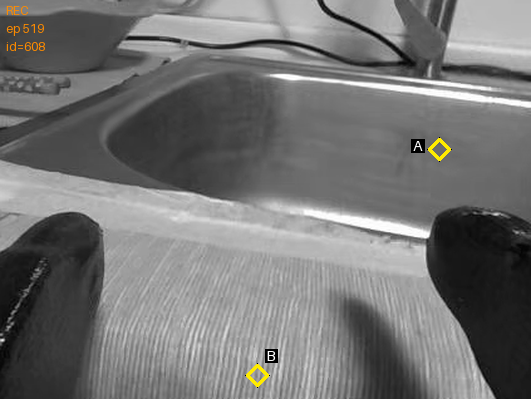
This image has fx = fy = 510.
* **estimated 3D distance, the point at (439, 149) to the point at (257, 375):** 19.0 inches
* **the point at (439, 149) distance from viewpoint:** 21.7 inches
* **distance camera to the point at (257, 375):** 4.6 inches
